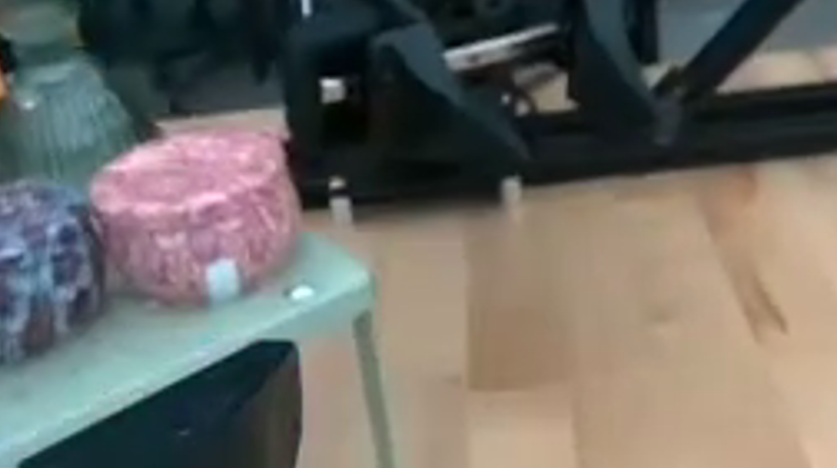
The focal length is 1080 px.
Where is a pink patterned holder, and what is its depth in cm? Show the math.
Pixel: (194, 194)
Edge pixels: (104, 245), (293, 191)
Size in the image = √((293 − 104)² + (245 − 191)²) = 197 px
Physical size ≈ 5.9 cm
Depth = focal length × physical size ÷ size in the image = 1080 × 5.9 ÷ 197 = 32.3 cm
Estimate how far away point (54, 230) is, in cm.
31.7
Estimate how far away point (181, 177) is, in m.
0.341
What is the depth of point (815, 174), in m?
0.667
